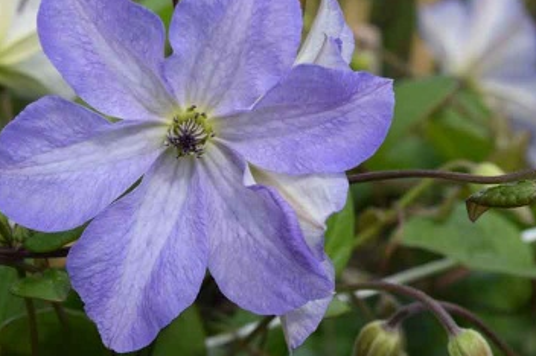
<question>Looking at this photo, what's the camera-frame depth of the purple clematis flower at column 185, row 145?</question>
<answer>The camera is 560mm from the purple clematis flower at column 185, row 145.</answer>
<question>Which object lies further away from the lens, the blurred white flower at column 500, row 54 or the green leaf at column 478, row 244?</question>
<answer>The blurred white flower is deeper.</answer>
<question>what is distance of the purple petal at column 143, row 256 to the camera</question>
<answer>Roughly 543mm.</answer>
